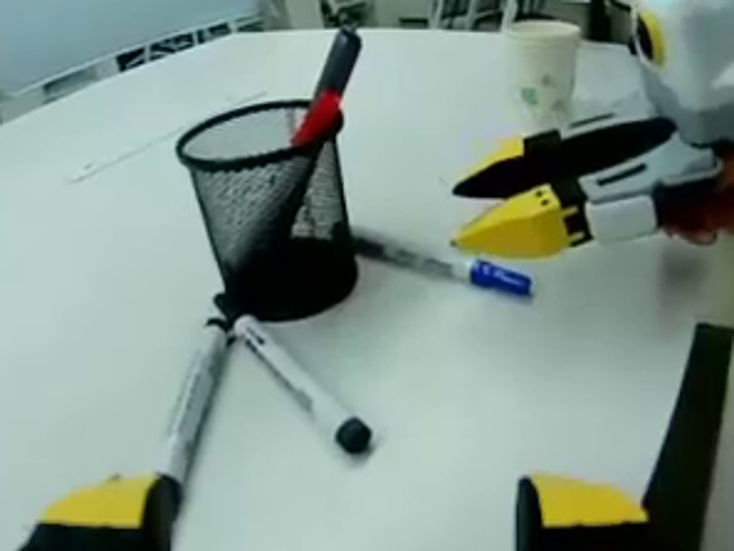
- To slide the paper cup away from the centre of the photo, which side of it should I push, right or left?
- Left
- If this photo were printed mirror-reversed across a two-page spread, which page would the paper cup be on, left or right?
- Left
